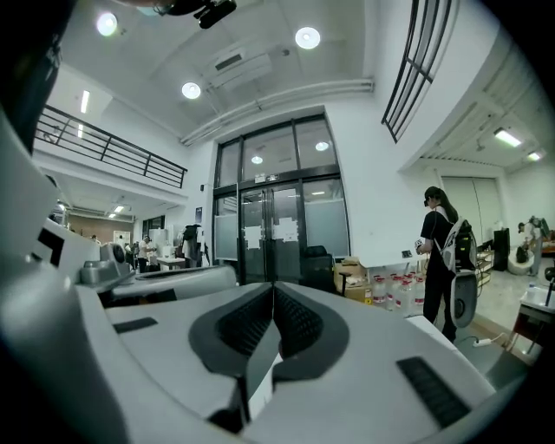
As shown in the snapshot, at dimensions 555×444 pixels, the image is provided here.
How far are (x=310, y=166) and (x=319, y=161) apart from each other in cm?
25.4

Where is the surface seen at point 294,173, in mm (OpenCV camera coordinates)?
(434, -1081, 2988)

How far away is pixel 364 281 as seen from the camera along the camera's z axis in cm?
162.5

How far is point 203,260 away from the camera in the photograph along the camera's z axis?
2.86 meters

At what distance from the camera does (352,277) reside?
178.4 centimetres

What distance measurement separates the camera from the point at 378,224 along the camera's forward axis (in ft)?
6.84

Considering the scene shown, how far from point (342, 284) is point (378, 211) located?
5.238 ft

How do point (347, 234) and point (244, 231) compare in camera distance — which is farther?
point (244, 231)

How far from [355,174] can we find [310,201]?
44.37 inches

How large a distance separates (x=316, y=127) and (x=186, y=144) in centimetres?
443.5

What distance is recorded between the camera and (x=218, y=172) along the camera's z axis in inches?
154.90

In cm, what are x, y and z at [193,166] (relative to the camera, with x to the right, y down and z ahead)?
(-285.5, -182.8, 394.2)

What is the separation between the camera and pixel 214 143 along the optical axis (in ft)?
12.50

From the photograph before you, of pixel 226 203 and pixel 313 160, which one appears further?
pixel 226 203

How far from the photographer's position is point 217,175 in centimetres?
390.4

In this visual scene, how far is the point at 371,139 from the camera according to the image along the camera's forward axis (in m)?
2.22

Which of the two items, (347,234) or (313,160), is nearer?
(347,234)

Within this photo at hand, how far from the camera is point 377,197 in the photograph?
6.986ft

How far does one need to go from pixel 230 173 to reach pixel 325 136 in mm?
2903

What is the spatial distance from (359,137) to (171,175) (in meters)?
5.46

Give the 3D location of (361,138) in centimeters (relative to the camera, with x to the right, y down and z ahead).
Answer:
(186.3, -177.9, 230.1)
